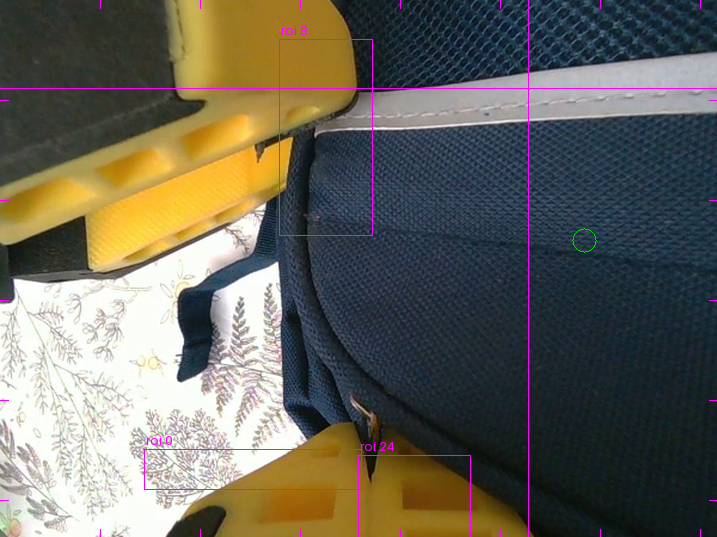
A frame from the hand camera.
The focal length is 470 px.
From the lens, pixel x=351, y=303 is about 9 cm away.
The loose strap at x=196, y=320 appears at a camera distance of 23 cm.
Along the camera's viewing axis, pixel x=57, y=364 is 28 cm out.
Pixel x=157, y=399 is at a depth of 25 cm.
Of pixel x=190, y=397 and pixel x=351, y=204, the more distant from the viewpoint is pixel x=190, y=397.
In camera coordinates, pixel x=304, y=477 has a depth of 7 cm.
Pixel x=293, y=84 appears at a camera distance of 6 cm.
